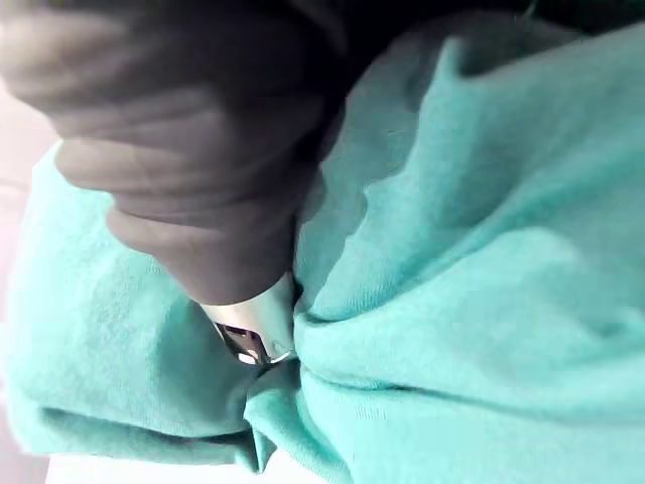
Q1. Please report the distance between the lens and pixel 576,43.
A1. about 0.043 m

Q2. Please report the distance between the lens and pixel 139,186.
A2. about 0.046 m

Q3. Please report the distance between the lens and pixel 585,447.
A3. about 0.046 m

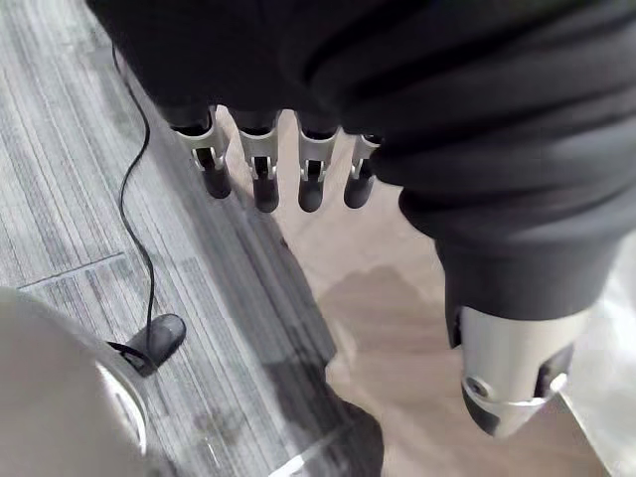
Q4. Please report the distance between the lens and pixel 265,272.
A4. about 0.670 m

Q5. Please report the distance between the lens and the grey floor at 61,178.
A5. about 0.595 m

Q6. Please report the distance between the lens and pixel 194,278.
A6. about 0.623 m

